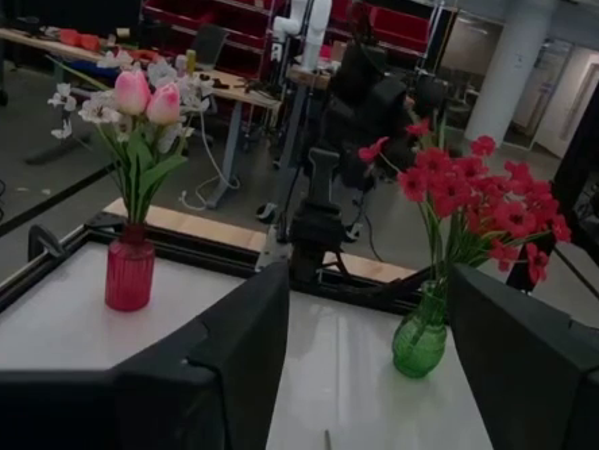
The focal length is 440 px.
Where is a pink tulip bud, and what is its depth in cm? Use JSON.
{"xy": [131, 84], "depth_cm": 44.3}
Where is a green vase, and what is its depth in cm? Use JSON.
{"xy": [421, 330], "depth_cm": 60.8}
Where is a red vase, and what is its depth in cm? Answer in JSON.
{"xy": [131, 249], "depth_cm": 57.8}
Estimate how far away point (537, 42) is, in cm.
500.3
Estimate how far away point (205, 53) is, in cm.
334.3
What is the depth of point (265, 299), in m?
0.083
